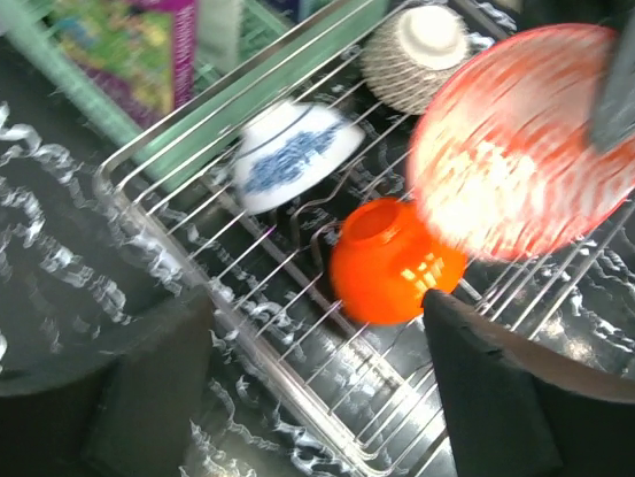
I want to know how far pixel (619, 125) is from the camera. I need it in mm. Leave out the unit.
193
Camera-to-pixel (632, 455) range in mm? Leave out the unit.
55
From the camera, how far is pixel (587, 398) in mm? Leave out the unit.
61
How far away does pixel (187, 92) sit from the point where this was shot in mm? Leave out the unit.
370
